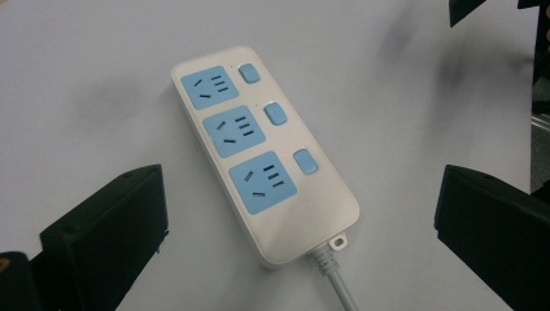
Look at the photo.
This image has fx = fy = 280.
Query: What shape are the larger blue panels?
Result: They are roughly square with rounded corners.
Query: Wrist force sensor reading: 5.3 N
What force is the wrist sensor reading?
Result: The wrist force sensor reads 5.3 N.
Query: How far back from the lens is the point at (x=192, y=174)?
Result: 0.209 m from the camera.
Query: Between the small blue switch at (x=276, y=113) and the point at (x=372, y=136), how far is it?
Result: That's roughly 0.092 m.
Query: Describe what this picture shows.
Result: A white power strip with three blue sockets and three blue switches lies on a pale surface between the dark jaws of a gripper.
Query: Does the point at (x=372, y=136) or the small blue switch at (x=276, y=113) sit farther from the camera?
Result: The point at (x=372, y=136) is the farther one.
